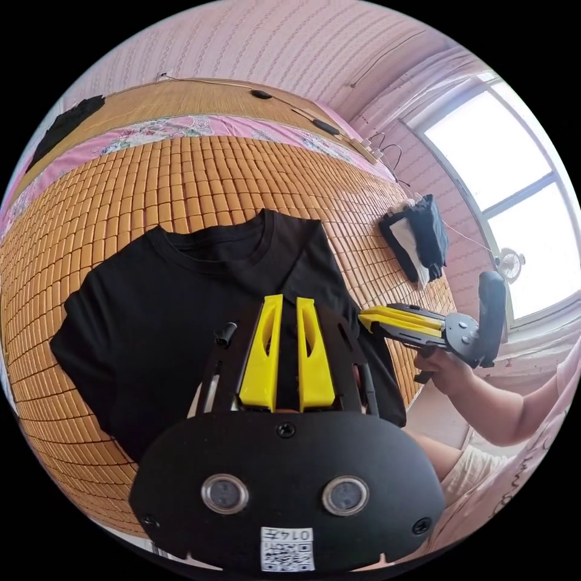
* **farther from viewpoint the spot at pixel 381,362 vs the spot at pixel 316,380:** The spot at pixel 381,362
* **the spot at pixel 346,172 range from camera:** 52.3 cm
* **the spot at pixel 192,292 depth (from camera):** 21.1 cm
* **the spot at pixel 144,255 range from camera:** 18.5 cm
